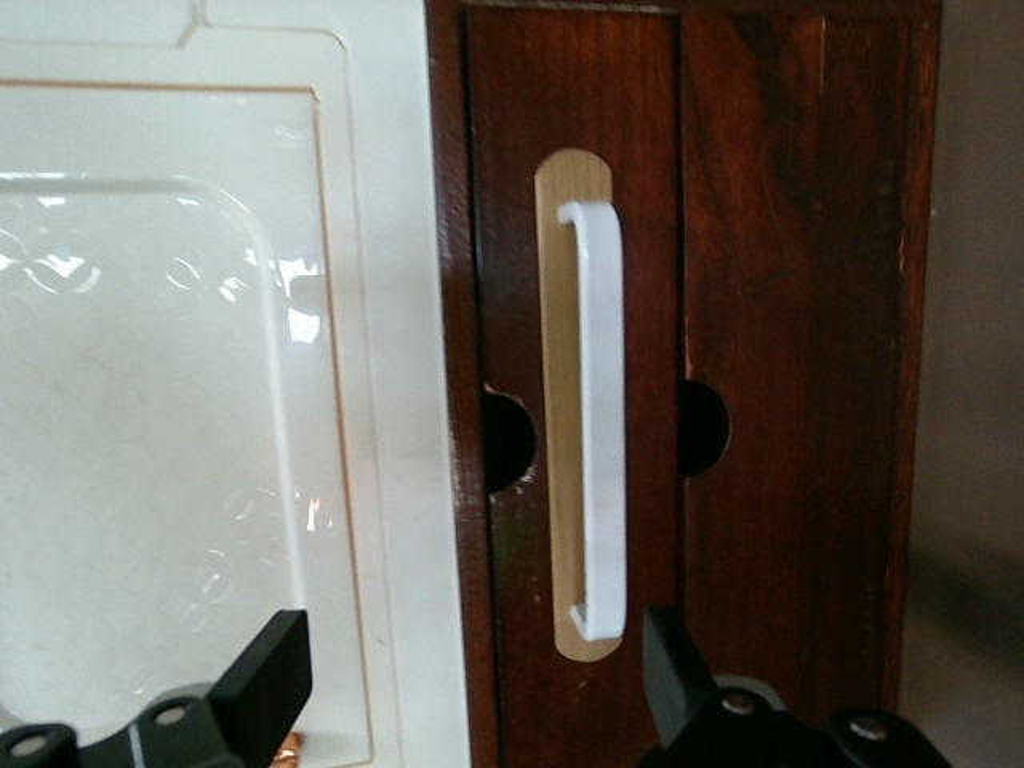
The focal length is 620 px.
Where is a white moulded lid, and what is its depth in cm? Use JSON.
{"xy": [192, 400], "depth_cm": 22.8}
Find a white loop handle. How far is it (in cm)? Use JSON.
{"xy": [597, 420], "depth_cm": 21.8}
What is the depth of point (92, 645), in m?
0.24
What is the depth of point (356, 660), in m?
0.26
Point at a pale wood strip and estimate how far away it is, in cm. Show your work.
Location: (552, 400)
Edges: (572, 149), (581, 659)
Apparent size = √((581 - 572)² + (659 - 149)²) = 510 px
Physical size ≈ 21.1 cm
Depth = focal length × physical size / apparent size = 620 × 21.1 / 510 = 25.7 cm
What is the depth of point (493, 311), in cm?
23.8
